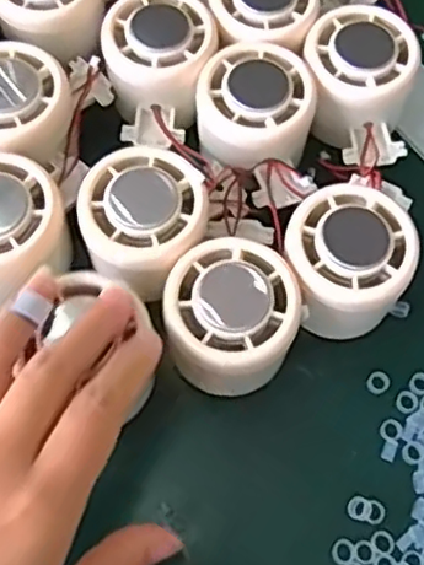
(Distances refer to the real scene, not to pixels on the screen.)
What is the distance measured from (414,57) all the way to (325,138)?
5.8cm

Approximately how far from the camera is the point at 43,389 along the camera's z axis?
26.9 cm

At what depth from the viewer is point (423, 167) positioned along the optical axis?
0.400m

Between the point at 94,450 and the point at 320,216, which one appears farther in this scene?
the point at 320,216

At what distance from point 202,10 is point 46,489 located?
0.772 feet

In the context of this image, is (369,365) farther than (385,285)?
Yes

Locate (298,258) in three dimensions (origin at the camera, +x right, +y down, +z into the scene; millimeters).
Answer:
(36, -10, 327)

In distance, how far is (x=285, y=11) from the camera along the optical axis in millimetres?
370

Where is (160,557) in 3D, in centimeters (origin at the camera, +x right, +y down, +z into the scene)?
(-1.8, 9.8, 29.1)

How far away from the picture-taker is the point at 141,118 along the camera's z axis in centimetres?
38.0

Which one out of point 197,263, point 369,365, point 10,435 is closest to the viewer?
point 10,435

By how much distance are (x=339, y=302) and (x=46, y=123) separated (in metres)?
0.153

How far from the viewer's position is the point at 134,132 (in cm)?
37.5

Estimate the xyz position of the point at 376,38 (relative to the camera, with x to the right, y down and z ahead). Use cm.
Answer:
(8.0, -11.8, 36.4)

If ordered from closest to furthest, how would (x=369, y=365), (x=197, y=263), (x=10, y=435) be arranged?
(x=10, y=435) → (x=197, y=263) → (x=369, y=365)

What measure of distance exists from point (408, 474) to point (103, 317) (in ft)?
0.494

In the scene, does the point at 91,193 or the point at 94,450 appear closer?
the point at 94,450

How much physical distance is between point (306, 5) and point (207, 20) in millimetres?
51

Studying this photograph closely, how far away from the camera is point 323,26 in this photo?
1.205 ft

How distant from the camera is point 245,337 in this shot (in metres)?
0.311

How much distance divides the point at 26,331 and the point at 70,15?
0.539ft

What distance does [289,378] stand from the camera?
14.15 inches

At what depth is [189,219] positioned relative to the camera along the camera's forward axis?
0.328 meters
